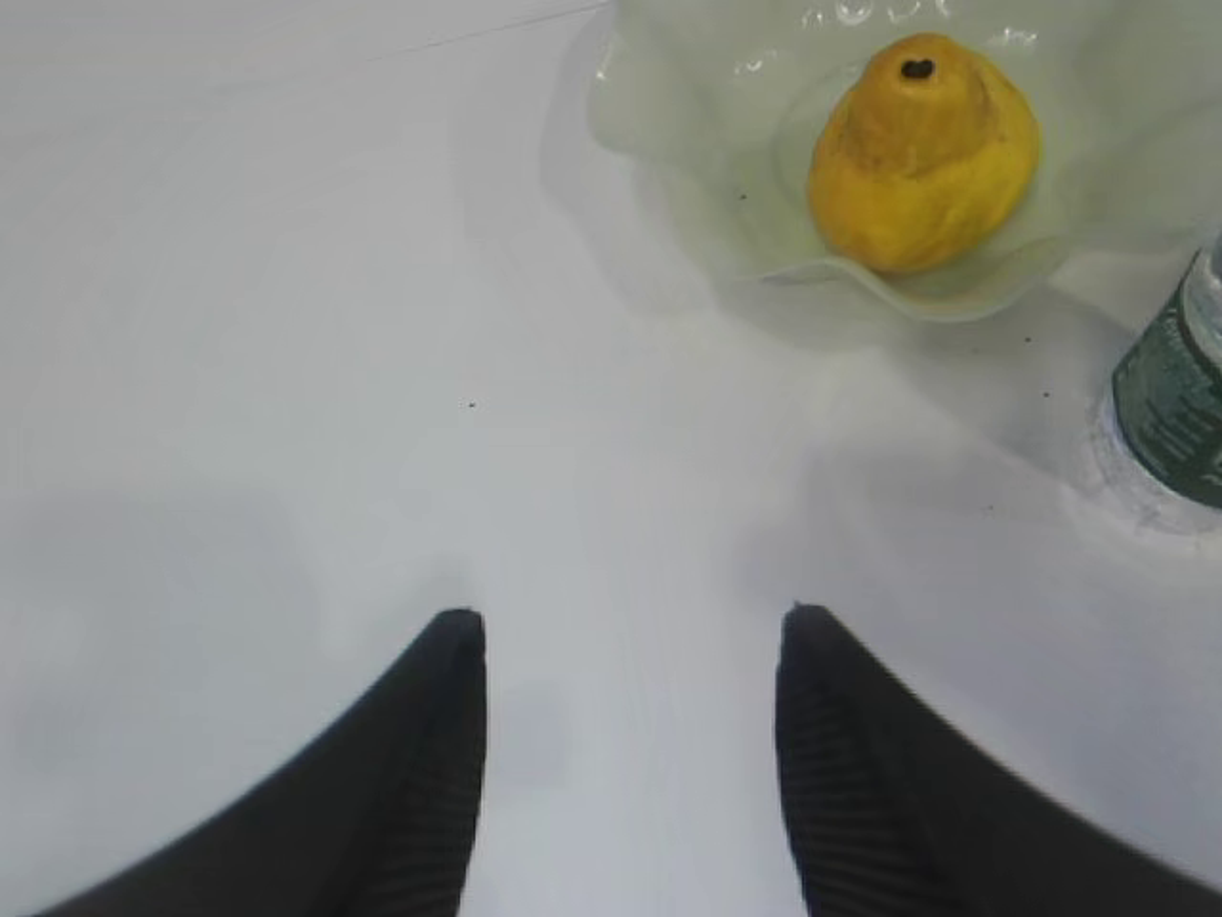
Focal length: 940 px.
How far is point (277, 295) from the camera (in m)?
0.38
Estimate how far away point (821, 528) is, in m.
0.30
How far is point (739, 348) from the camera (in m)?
0.34
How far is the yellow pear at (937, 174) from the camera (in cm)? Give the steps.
True size ≈ 6.5 cm
Edges: (840, 100), (1000, 222)
Apparent size = √((1000 − 840)² + (222 − 100)²) = 201 px
Depth = focal length × true size / apparent size = 940 × 6.5 / 201 = 30.4 cm
